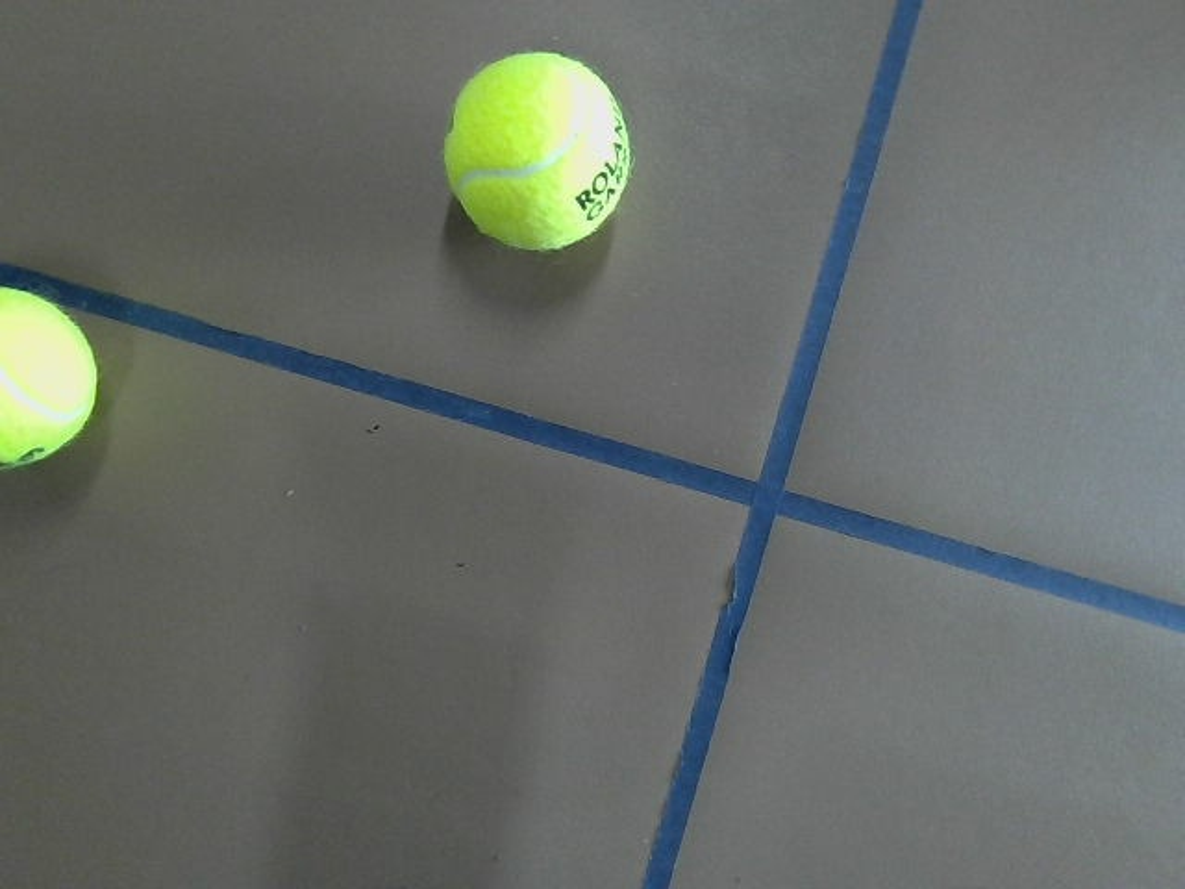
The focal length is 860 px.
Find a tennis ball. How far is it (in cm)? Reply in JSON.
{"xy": [537, 143], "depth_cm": 28.6}
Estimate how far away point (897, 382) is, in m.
0.34
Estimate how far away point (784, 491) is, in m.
0.34
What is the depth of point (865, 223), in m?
0.35
